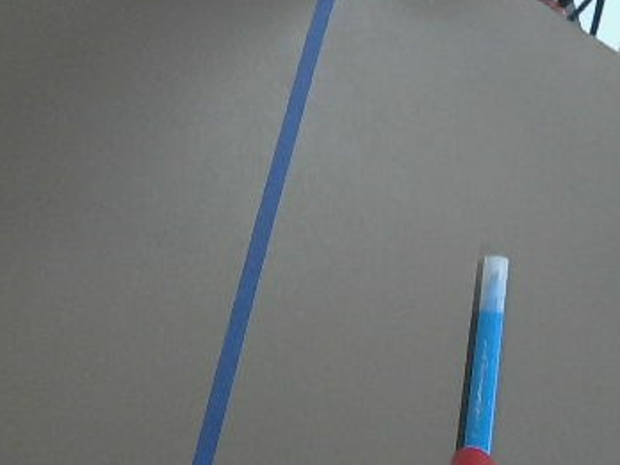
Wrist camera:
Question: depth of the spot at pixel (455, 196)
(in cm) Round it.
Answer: Somewhere near 51cm.

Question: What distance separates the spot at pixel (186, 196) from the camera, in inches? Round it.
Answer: Approximately 17in.

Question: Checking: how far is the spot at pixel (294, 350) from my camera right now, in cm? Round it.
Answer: It's 44cm away.

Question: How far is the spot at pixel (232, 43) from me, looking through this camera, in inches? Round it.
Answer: 18in.

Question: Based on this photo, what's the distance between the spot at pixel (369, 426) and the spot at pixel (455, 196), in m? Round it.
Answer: The distance is about 0.15m.

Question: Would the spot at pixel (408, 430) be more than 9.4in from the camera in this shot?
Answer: Yes.

